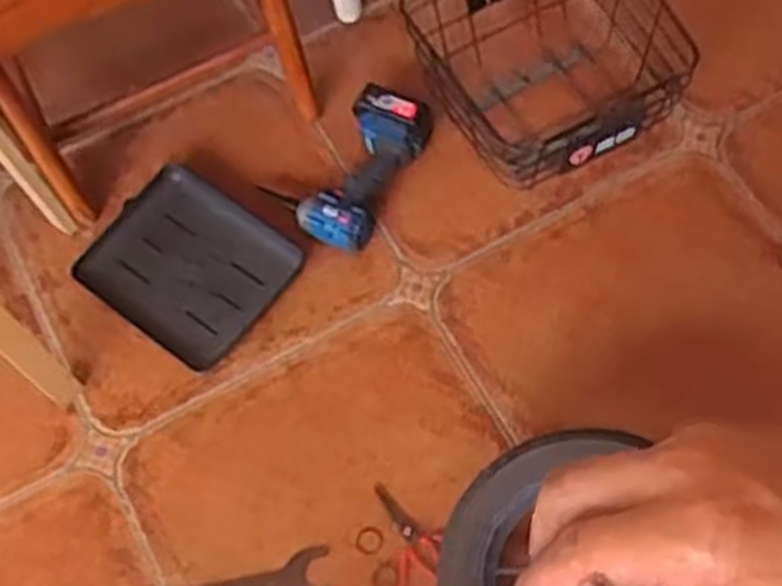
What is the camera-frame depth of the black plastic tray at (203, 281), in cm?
143.2
